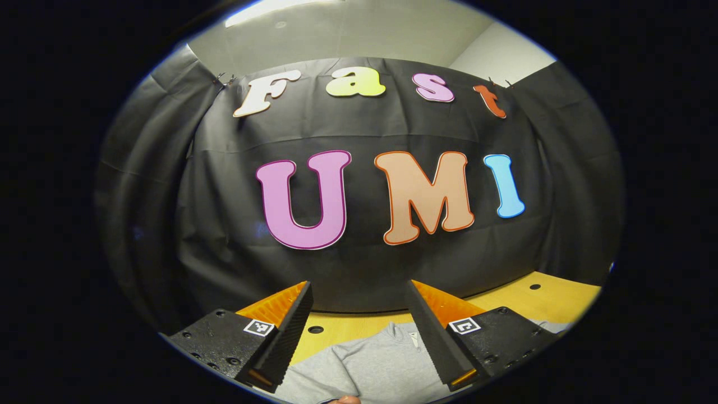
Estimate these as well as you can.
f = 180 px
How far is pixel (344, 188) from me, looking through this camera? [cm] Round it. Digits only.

52

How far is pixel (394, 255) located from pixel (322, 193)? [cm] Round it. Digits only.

30

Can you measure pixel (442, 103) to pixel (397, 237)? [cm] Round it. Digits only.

64

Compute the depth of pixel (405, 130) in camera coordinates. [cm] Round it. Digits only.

57

